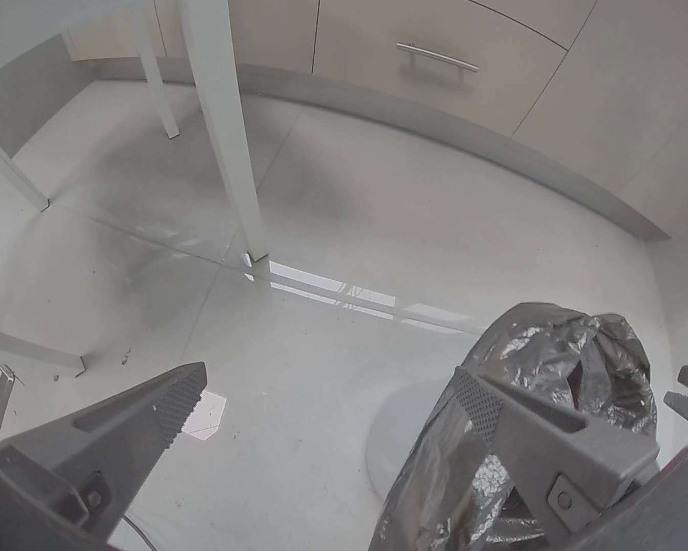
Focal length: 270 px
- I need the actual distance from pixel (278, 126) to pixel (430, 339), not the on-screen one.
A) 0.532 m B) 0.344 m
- A
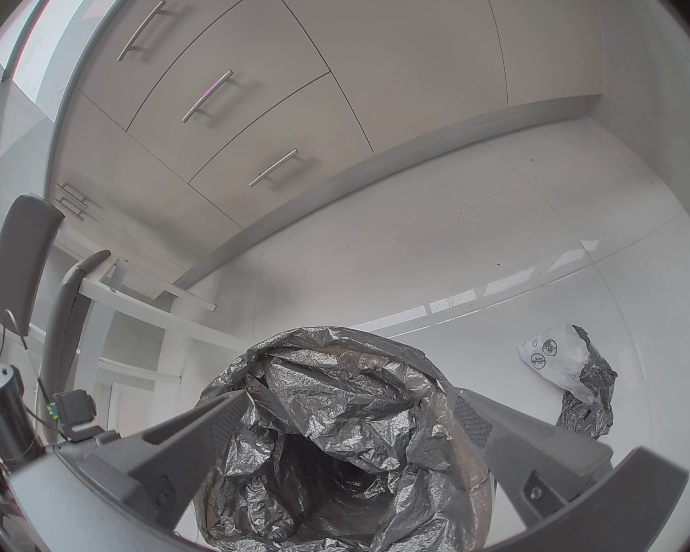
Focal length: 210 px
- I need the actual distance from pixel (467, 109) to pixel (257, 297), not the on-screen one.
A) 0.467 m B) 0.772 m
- B
